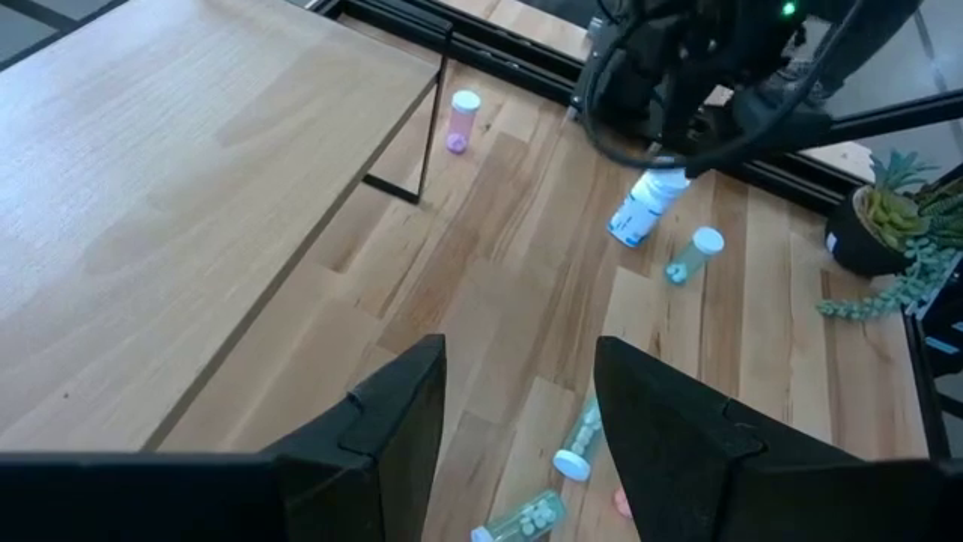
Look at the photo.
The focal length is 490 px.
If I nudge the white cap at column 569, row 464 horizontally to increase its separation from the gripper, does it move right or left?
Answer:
right
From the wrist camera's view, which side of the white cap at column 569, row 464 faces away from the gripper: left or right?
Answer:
right
